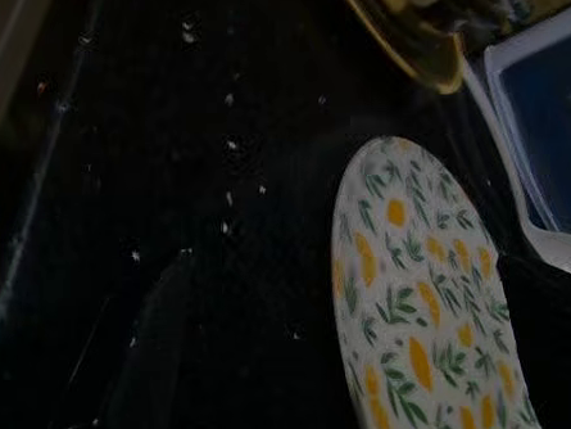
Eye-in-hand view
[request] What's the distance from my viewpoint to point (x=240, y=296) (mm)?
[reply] 150mm
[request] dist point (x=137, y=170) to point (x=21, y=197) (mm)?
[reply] 30mm
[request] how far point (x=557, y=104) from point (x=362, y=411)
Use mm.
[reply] 391mm
